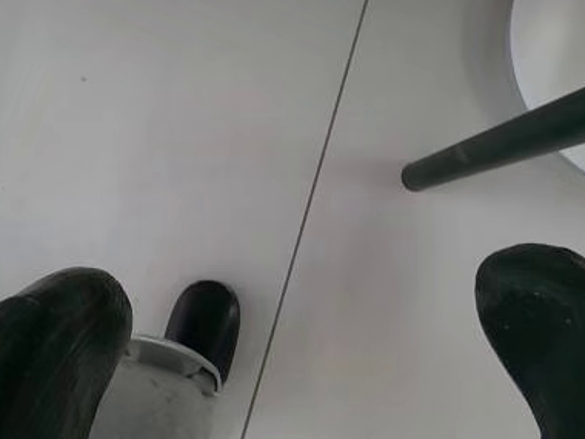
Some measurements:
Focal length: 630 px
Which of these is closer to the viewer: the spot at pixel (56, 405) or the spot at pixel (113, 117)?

spot at pixel (56, 405)

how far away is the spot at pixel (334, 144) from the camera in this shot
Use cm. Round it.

66

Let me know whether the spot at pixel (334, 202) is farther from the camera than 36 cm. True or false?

True

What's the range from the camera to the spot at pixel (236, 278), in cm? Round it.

62

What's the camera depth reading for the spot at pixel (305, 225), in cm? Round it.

65

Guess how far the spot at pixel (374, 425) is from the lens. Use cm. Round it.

64

